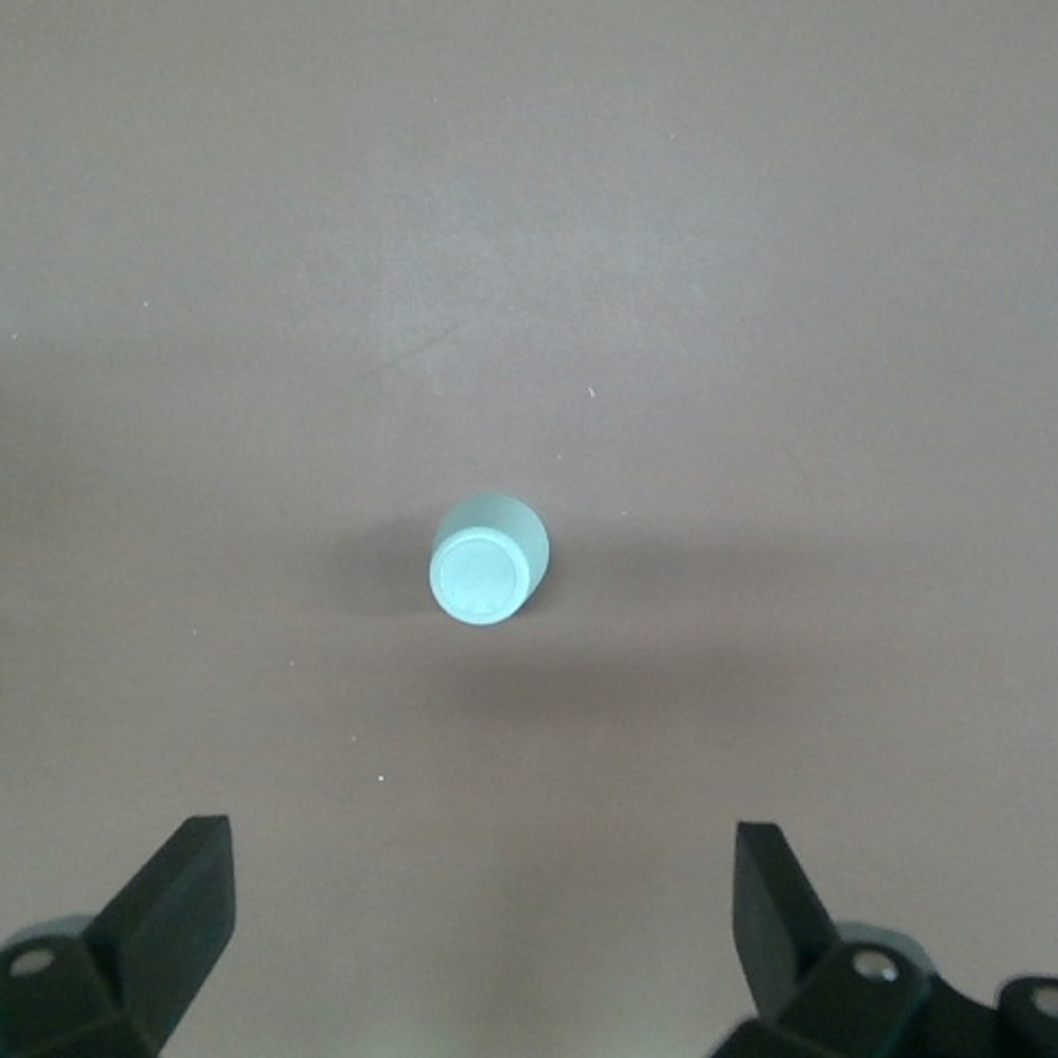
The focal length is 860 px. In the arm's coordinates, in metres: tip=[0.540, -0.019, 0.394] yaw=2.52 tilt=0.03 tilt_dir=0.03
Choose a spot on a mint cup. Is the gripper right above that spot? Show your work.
Mint cup: pixel (488, 560)
Going straight down, the gripper lands at: (541, 549)
Offset right in the picture ≈ -0.028 m
Offset up in the picture ≈ 0.002 m
Picture right, in the arm's axes = (cos(yaw), sin(yaw)) = (cos(2.52), sin(2.52)) = (-0.813, 0.582)
Picture up, in the arm's axes = (-sin(yaw), cos(yaw)) = (-0.582, -0.813)
Move = offset right · picture right + offset up · picture up = -0.028 · (-0.813, 0.582) + 0.002 · (-0.582, -0.813) = (0.022, -0.018) m
Goal = tip + move = (0.540, -0.019) + (0.022, -0.018) = (0.562, -0.037) m
Distance to move = √(0.022² + (-0.018)²) = 0.028 m
Lined up (within 0.02 m)? 0.028 ≥ 0.02, so no
